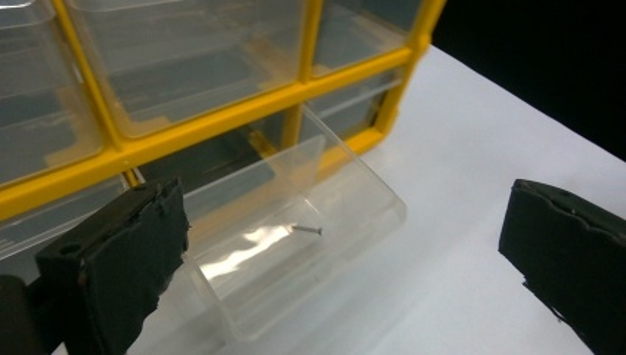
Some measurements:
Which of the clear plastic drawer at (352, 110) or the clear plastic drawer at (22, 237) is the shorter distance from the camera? The clear plastic drawer at (22, 237)
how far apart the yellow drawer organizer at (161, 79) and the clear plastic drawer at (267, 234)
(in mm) ~160 mm
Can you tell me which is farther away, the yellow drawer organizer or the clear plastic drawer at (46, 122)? The yellow drawer organizer
